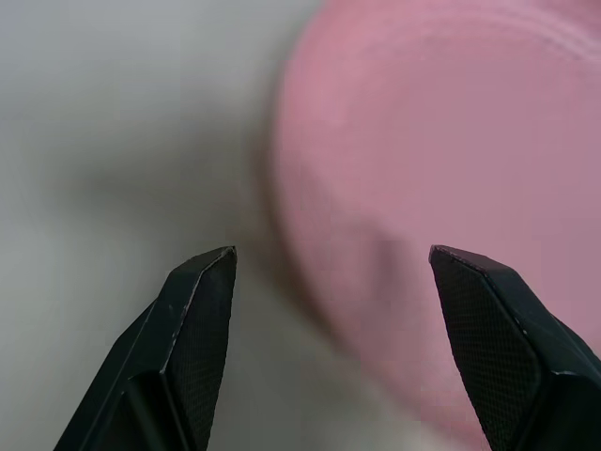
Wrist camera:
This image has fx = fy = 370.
<question>Which has more distance from the camera: the surface at (x=576, y=33) or the surface at (x=205, y=299)?</question>
<answer>The surface at (x=576, y=33)</answer>
<question>Camera distance of the surface at (x=230, y=293)?</question>
<answer>Around 0.095 meters</answer>
<question>Identify whichever of the surface at (x=495, y=406) and the surface at (x=386, y=196) lies farther from the camera.</question>
<answer>The surface at (x=386, y=196)</answer>
<question>the depth at the surface at (x=519, y=334)?</question>
<answer>Around 0.063 meters</answer>
<question>the depth at the surface at (x=542, y=375)?</question>
<answer>Around 0.058 meters</answer>
<question>In the actual world, the surface at (x=386, y=196) is how far from the surface at (x=542, y=375)?</question>
<answer>Around 0.080 meters</answer>
